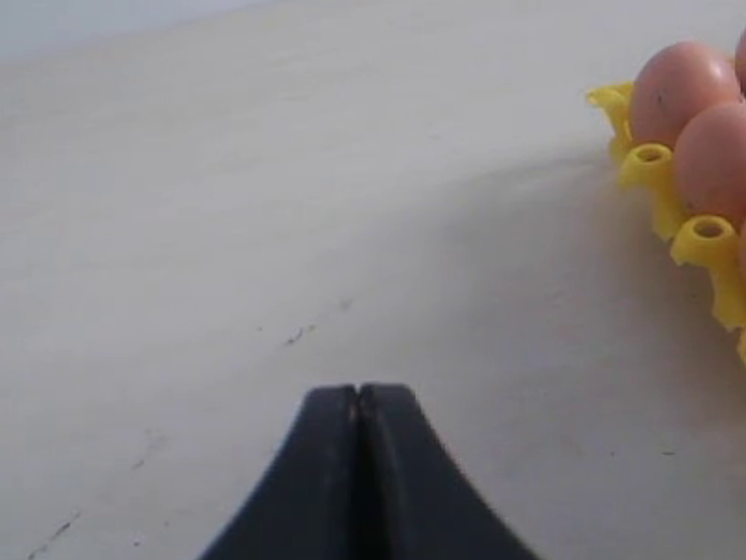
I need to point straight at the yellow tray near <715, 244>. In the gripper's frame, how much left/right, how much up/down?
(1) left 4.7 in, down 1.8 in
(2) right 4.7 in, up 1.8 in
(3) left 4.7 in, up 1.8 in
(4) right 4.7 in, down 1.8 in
4
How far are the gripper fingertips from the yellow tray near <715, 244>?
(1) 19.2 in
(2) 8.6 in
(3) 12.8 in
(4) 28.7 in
2
